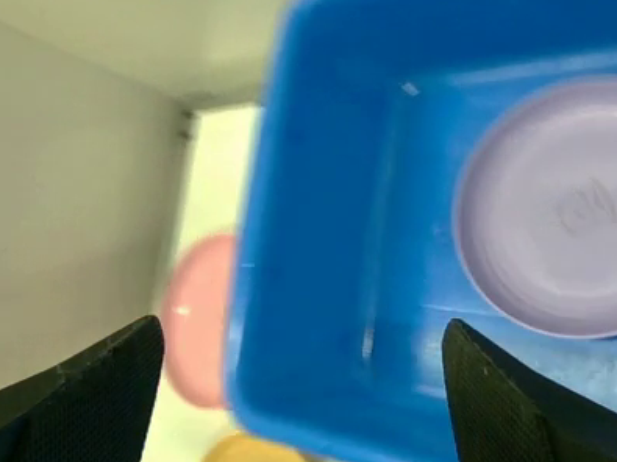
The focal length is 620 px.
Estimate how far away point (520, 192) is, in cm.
51.0
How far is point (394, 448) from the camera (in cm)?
40.0
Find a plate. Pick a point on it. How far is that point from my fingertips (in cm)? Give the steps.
Where the fingertips would meet: pixel (300, 329), depth ≈ 14.9 cm
Plate: pixel (594, 200), depth ≈ 46.4 cm
Ahead = object depth − fingertip depth = 46.4 − 14.9 = 31.5 cm
Right of the fingertips ≈ 21.1 cm
Down from the fingertips ≈ -5.7 cm
Straight-line distance = √(ahead² + right² + down²) = √(31.5² + 21.1² + (-5.7)²) = 38.3 cm
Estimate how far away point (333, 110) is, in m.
0.552
